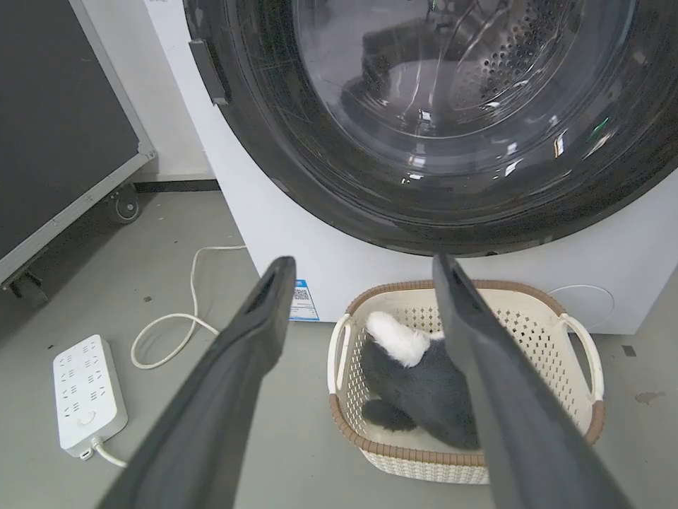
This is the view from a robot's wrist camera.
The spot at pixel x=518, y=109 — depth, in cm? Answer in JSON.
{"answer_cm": 35.7}
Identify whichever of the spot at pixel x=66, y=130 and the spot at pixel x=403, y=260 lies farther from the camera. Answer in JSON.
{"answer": "spot at pixel x=66, y=130"}
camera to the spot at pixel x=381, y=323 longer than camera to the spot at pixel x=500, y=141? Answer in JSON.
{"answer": true}
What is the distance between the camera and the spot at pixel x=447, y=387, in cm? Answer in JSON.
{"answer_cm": 41.5}
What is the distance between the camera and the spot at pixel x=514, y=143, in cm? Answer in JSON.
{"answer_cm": 36.9}
